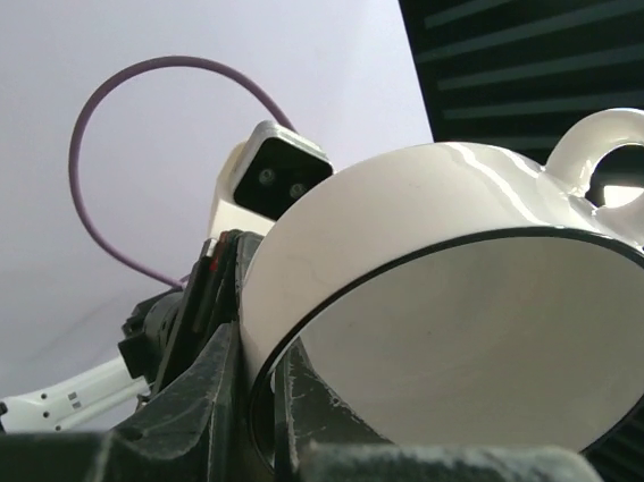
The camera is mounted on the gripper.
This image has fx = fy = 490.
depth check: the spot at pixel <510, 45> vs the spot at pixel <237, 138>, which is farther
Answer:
The spot at pixel <510, 45>.
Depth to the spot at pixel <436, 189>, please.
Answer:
Roughly 4.7in.
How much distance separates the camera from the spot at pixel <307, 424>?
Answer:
Roughly 3.0in.
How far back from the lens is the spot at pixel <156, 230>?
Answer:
Roughly 29.8in.
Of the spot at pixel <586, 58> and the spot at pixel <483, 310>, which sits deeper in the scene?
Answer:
The spot at pixel <586, 58>.
